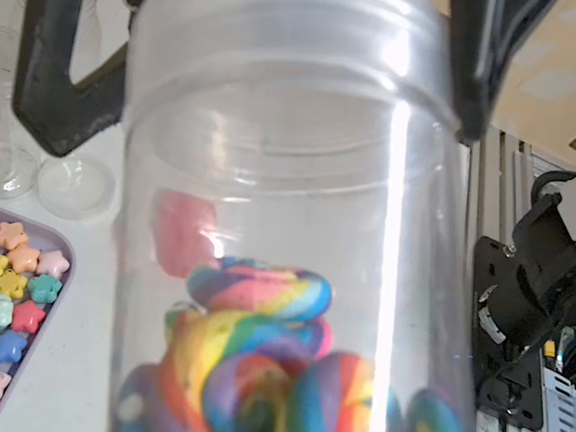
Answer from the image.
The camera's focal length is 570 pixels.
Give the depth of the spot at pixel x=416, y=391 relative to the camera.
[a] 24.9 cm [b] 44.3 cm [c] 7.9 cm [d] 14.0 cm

c

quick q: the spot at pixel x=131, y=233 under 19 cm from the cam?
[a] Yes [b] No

a

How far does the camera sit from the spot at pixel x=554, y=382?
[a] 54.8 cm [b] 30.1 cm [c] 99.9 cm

a

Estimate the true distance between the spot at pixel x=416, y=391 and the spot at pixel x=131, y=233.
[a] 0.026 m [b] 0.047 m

b

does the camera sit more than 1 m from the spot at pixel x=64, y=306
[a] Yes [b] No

b

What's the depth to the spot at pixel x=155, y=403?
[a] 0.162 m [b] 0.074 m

b

